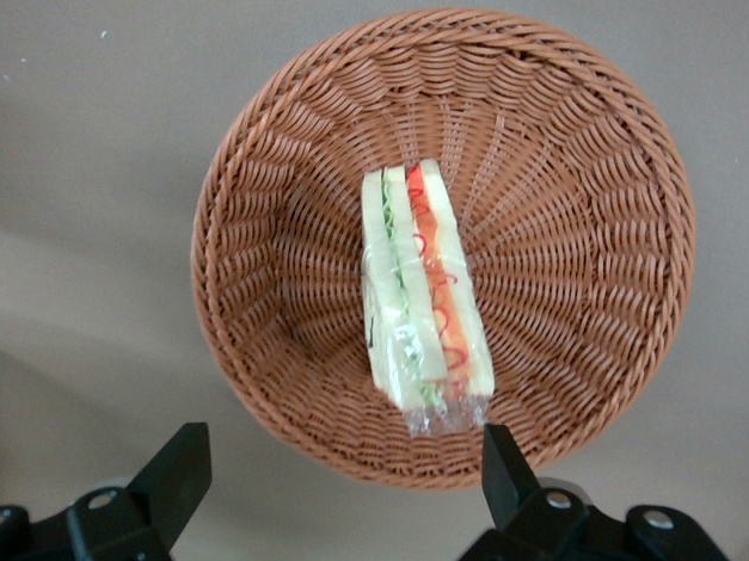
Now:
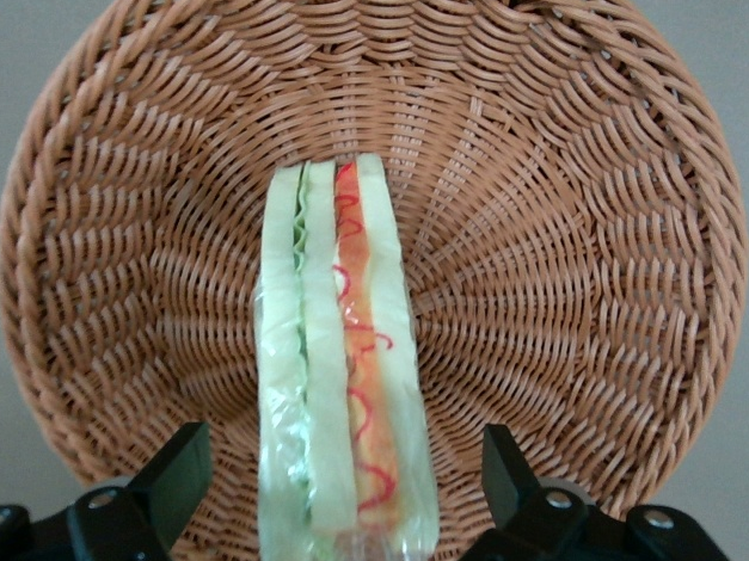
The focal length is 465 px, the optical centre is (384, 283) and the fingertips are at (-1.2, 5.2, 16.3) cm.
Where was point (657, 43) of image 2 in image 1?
[620, 78]
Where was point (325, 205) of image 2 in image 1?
[402, 196]
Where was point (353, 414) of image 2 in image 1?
[437, 321]
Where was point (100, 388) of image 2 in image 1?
[248, 332]
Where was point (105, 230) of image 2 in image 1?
[250, 223]
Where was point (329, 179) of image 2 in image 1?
[402, 178]
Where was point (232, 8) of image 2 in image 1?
[341, 73]
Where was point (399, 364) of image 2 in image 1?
[463, 290]
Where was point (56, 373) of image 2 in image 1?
[225, 319]
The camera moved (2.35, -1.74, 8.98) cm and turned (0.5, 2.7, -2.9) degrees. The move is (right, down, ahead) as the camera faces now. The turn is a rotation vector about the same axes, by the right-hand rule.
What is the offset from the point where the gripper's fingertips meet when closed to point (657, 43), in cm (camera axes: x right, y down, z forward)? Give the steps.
Same point in image 1: (620, 78)
Lens distortion: small
Corrected for the turn = (620, 78) rotated by (-0.5, -2.7, 2.9) degrees = (602, 99)
Shift in y = 99 - 43 = 56 px
Pixels from centre = 99 - 283 = -184 px
Depth = (focal length * move down - pixels from centre * move ahead) / shift = (465 * (-1.74) - (-184) * 8.98) / 56 = (-809.1 - (-1652.32)) / 56 = 843.22 / 56 = 15.1 cm
Right of the camera = (x - centre x) * depth / focal length = (657 - 384) * 15.1 / 465 = 8.9 cm
Down from the camera = (y - centre y) * depth / focal length = (43 - 283) * 15.1 / 465 = -7.8 cm
From the fingertips = (right, down, depth) - fingertips = (8.9, -7.8, 15.1) - (-1.2, 5.2, 16.3) = (10.1, -13.0, -1.2) cm
Between the fingers? no
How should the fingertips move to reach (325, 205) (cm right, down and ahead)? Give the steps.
Same point in image 1: (402, 196)
Lens distortion: small
Corrected for the turn = (402, 196) rotated by (-0.5, -2.7, 2.9) degrees = (384, 201)
Shift in x = 384 - 325 = 59 px
Pixels from centre = 384 - 384 = 0 px
Depth = (focal length * move right - pixels from centre * move ahead) / shift = (465 * 2.35 - 0 * 8.98) / 59 = (1092.75 - 0) / 59 = 1092.75 / 59 = 18.5 cm
Right of the camera = (x - centre x) * depth / focal length = (325 - 384) * 18.5 / 465 = -2.3 cm
Down from the camera = (y - centre y) * depth / focal length = (205 - 283) * 18.5 / 465 = -3.1 cm
From the fingertips = (right, down, depth) - fingertips = (-2.3, -3.1, 18.5) - (-1.2, 5.2, 16.3) = (-1.1, -8.3, 2.2) cm
Between the fingers? no
